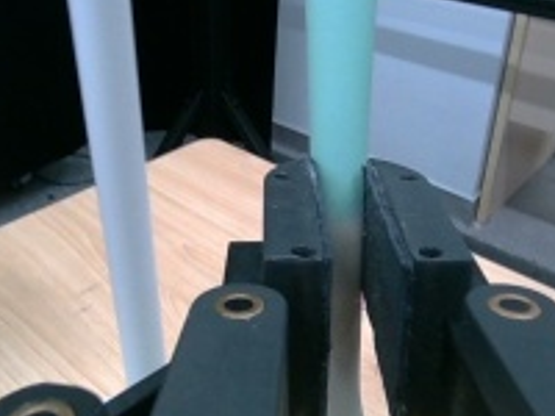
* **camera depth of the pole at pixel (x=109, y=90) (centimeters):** 19.4
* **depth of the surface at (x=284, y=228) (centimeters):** 8.3
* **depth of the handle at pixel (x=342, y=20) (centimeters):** 8.4
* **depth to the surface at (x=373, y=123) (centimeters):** 173.9
